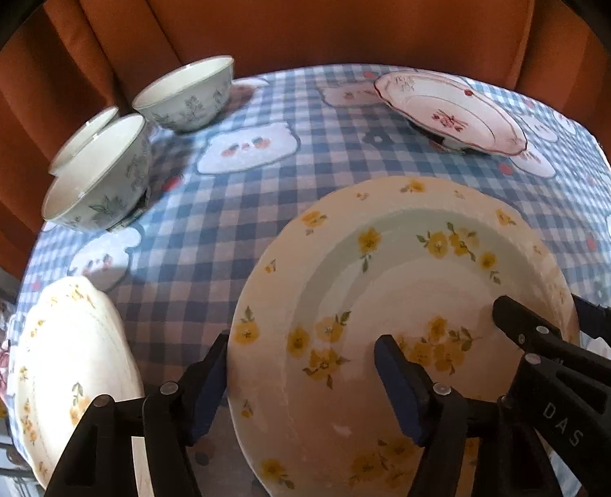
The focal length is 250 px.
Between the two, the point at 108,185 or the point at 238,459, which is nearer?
the point at 238,459

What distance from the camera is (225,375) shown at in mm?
93

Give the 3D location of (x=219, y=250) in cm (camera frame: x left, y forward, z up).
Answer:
(5.9, 16.8, -0.1)

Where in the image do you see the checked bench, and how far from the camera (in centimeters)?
[227, 215], 18.3 centimeters

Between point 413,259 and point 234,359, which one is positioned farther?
point 413,259

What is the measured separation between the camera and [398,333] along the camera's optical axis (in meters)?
0.121

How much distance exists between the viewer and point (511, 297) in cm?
11.4

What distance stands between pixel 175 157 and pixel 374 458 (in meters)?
0.308

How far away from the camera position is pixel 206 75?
24.9 cm

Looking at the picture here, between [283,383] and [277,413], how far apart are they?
0.013 metres

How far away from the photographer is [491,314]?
0.117 meters

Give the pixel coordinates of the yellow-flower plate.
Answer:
(403, 314)

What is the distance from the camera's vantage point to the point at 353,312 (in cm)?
12.6

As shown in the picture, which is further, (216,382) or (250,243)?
(250,243)

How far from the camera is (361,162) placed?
0.657 feet

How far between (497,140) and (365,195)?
0.699 feet

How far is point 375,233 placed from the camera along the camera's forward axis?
0.131m

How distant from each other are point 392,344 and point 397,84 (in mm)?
282

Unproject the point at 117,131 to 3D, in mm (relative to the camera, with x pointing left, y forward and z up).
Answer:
(184, 179, 123)
